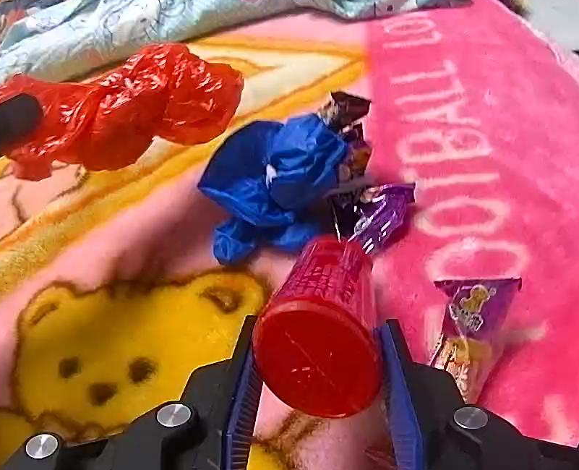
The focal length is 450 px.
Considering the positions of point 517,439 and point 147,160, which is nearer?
point 517,439

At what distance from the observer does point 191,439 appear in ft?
0.253

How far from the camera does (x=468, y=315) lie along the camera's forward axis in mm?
145

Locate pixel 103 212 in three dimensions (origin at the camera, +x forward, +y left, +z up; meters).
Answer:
(0.278, 0.124, 0.014)

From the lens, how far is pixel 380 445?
14.3cm

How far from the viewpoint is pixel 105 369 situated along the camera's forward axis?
0.194 m

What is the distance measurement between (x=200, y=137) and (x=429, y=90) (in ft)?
0.553

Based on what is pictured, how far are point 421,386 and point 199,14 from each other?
0.477m

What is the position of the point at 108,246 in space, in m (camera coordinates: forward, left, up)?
(0.255, 0.111, -0.007)

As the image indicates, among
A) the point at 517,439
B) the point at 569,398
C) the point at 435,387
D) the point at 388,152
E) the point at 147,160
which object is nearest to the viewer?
the point at 517,439

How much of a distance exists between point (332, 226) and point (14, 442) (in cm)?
19.7

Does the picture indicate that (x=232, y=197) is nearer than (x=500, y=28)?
Yes

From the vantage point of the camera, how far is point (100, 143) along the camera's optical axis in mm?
196

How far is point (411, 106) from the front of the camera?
279 millimetres

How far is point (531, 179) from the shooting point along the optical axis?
8.31 inches

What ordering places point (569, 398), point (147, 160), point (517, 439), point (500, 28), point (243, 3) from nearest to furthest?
point (517, 439) < point (569, 398) < point (147, 160) < point (500, 28) < point (243, 3)

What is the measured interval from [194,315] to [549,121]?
0.236 m

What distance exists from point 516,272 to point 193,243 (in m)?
0.165

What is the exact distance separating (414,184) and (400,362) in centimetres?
13.1

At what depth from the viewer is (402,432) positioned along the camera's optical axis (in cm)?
8.2

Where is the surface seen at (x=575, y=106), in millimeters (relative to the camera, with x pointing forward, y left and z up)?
(241, -189, 85)

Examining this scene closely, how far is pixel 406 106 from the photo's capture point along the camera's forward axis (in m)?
0.280
